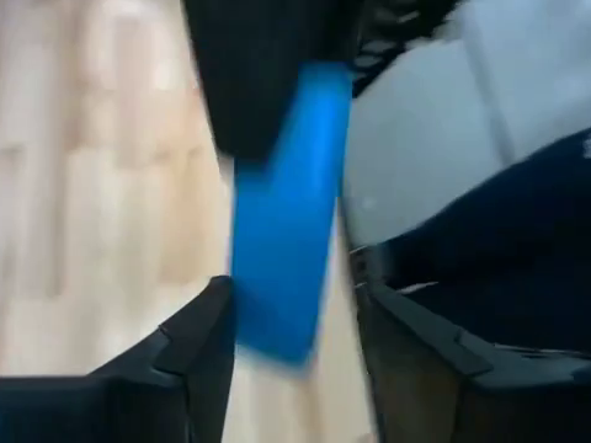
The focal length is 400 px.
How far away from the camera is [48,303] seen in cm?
34.6

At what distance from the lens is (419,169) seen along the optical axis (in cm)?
186.6

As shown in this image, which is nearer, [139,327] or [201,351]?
[201,351]

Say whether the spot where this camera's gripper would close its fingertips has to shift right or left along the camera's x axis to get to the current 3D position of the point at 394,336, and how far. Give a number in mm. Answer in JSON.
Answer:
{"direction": "right", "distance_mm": 19}

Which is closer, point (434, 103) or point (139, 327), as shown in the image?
point (139, 327)

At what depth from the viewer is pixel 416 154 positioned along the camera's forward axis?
1.893 meters

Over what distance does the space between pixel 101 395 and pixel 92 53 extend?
51.6cm

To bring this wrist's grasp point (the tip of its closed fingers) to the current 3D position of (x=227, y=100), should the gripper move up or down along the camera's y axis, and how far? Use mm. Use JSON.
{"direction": "up", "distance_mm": 48}

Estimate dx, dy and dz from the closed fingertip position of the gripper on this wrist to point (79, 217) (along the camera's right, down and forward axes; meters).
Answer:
(-0.218, -0.024, 0.273)

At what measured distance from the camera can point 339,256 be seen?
1.679ft

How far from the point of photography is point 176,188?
0.442 m

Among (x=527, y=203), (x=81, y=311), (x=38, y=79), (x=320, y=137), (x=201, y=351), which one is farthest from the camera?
(x=527, y=203)

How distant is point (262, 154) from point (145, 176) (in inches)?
14.70

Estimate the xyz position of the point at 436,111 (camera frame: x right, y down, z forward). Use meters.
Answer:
(0.703, -0.554, 2.071)

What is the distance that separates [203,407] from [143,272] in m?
0.356

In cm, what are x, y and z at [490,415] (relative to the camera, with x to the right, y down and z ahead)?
(2.6, 2.6, 5.5)

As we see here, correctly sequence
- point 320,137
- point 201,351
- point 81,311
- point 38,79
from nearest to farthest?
point 201,351 → point 320,137 → point 81,311 → point 38,79

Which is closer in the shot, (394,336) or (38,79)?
(394,336)

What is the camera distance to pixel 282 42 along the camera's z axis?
0.270 feet

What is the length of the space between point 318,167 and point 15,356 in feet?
1.183

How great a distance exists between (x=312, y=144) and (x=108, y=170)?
382mm

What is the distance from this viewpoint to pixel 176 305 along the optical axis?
399 millimetres

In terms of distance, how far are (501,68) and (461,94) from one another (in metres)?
0.438

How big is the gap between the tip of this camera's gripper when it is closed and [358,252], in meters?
0.382

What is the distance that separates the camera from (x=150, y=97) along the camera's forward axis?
46.5 centimetres

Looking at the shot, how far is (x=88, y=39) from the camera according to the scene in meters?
0.451

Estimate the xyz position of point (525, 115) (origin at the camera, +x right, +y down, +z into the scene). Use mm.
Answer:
(1288, -601, 2355)
